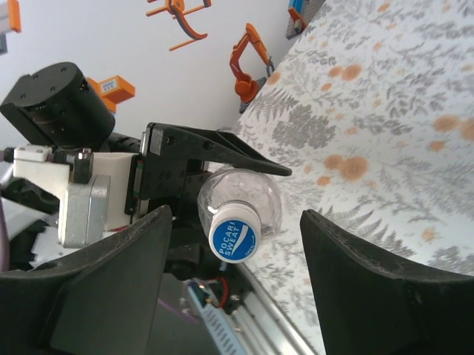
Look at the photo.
(1) my fingertips and the blue label: how far apart? Report lengths in inches.
Solution: About 0.9 inches.
